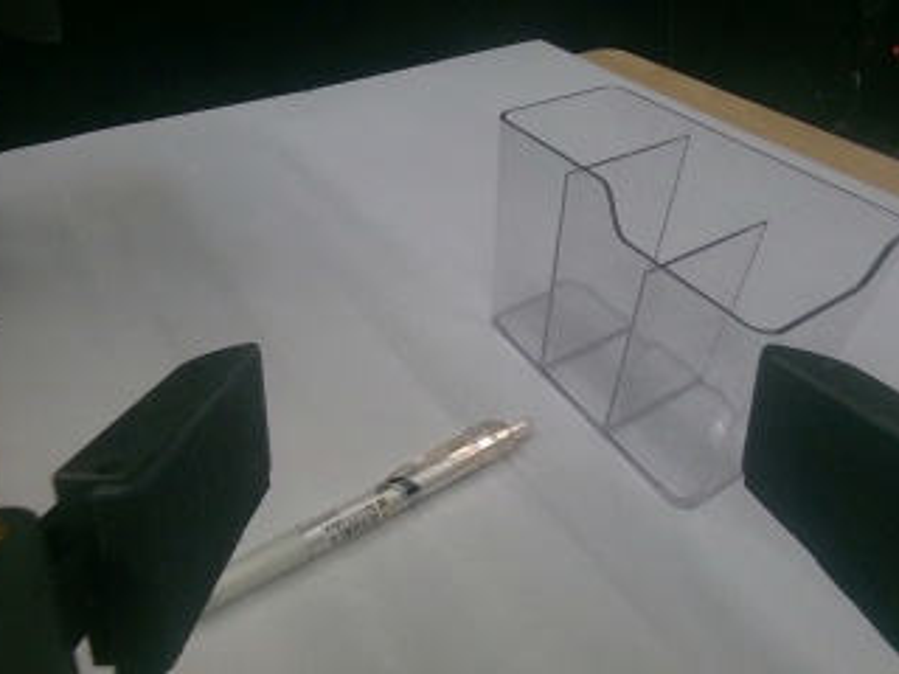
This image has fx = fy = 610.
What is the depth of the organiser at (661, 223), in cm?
22.7
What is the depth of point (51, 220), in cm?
36.1
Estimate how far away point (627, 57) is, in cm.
63.0
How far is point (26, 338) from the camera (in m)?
0.288
